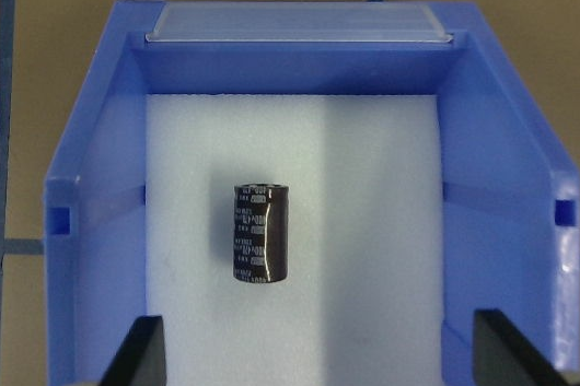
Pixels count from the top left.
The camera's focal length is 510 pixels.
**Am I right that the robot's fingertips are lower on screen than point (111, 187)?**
Yes

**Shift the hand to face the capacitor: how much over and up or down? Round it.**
Left by 0.02 m, up by 0.01 m

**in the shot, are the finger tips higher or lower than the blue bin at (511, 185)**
Lower

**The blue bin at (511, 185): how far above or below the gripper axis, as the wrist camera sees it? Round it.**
Up by 0.03 m

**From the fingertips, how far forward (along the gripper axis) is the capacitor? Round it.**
Roughly 0.12 m

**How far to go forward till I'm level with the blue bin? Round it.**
Roughly 0.07 m

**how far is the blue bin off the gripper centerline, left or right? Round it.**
Right by 0.10 m

